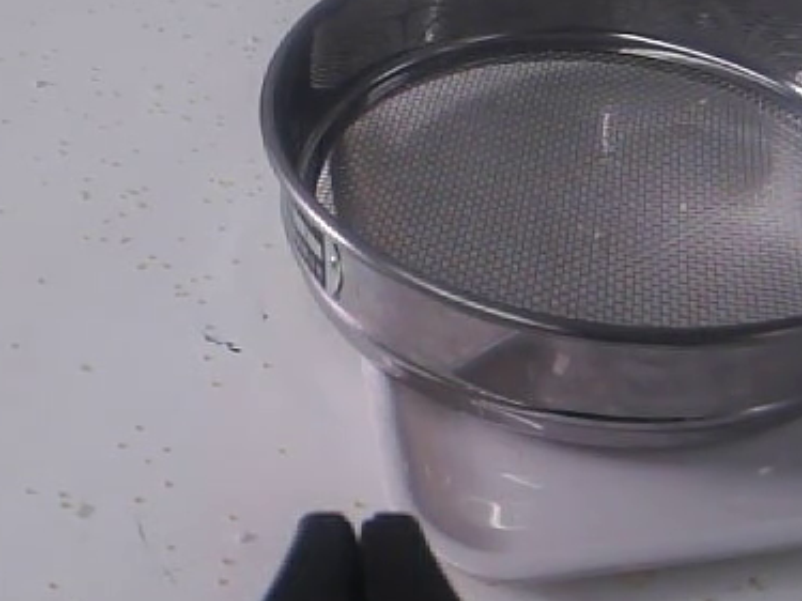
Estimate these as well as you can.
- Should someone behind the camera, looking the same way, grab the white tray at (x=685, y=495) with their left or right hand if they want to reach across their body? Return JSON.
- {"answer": "left"}
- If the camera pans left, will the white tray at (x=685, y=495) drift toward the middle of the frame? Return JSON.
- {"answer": "no"}
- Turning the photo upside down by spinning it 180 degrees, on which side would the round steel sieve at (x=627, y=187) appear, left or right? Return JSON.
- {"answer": "left"}
